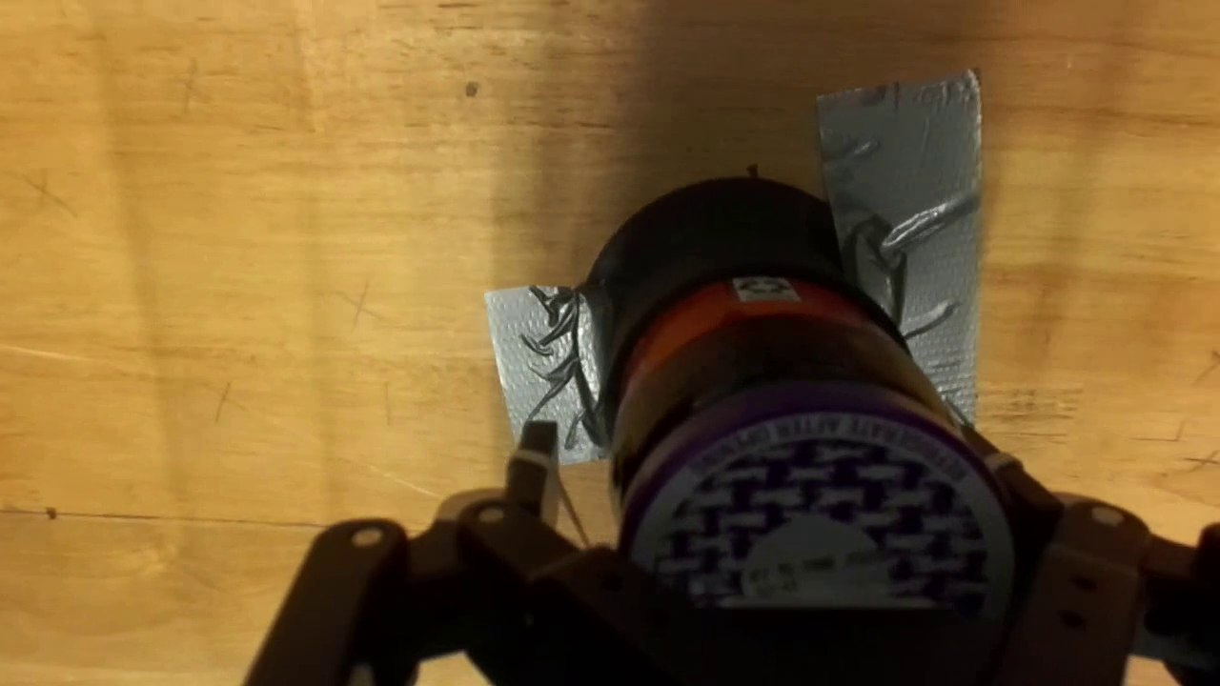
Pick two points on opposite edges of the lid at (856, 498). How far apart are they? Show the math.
Actual span ≈ 6.0 cm
Endpoints: (631, 490), (1002, 504)
Apparent span = √((1002 − 631)² + (504 − 490)²) = 371 px
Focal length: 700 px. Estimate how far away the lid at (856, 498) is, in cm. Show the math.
Distance = focal length × actual span / apparent span = 700 × 6.0 / 371 = 11.3 cm
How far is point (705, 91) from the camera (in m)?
0.216
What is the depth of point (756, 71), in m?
0.213
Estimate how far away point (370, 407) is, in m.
0.257
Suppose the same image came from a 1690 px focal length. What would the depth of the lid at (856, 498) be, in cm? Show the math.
Distance = focal length × actual span / apparent span = 1690 × 6.0 / 371 = 27.3 cm
